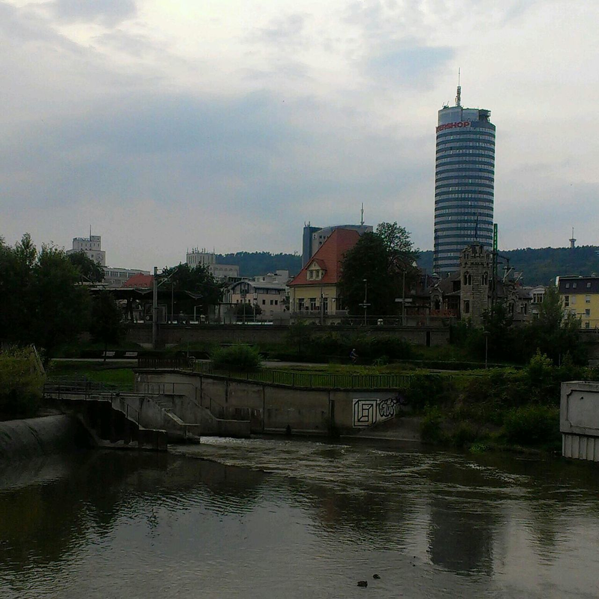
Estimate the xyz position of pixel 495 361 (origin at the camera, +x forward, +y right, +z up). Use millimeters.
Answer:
(76750, 18933, -6040)

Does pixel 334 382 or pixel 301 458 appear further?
pixel 334 382

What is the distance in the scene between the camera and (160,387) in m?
52.7

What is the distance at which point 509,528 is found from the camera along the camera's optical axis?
28.2 metres

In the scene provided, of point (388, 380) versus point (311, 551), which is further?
point (388, 380)

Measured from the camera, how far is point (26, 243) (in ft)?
218

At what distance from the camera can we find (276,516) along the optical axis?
2953 cm

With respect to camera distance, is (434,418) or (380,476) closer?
(380,476)

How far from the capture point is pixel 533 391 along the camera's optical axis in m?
48.8

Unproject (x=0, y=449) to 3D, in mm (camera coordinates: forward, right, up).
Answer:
(36781, -13865, -6949)

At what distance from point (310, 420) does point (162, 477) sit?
620 inches

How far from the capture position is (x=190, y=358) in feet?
188

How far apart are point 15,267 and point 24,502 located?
36.8 m

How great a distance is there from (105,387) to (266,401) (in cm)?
1017

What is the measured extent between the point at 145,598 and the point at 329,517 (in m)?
10.1

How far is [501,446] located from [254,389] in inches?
630

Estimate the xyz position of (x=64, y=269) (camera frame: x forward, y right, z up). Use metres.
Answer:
(66.31, -19.64, 2.52)

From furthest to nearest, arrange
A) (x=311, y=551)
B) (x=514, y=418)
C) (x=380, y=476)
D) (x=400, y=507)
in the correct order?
(x=514, y=418)
(x=380, y=476)
(x=400, y=507)
(x=311, y=551)

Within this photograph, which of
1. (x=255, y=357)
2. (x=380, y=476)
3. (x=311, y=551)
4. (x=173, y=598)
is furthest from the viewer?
(x=255, y=357)

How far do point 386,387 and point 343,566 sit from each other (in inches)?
1065

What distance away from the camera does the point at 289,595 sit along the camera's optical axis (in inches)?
836

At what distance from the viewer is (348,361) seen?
72.4 meters

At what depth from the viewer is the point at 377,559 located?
24422 mm
